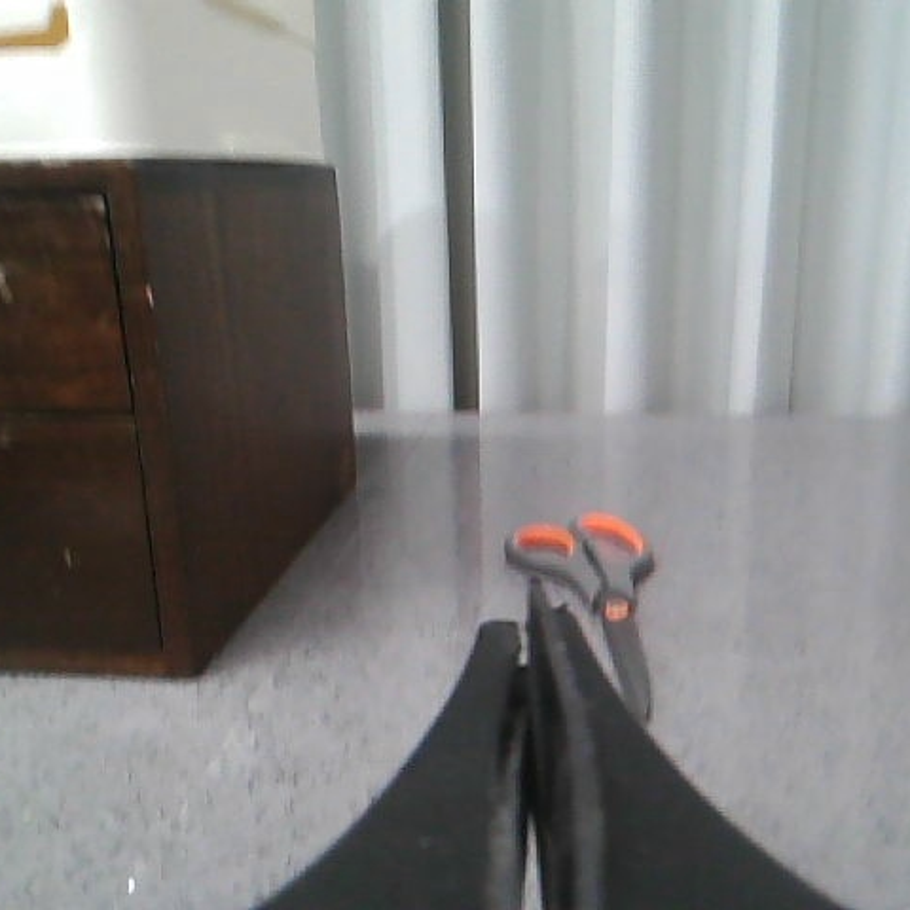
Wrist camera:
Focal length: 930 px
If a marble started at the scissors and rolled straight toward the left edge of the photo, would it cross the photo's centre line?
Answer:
yes
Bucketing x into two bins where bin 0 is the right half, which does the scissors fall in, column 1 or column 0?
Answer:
column 0
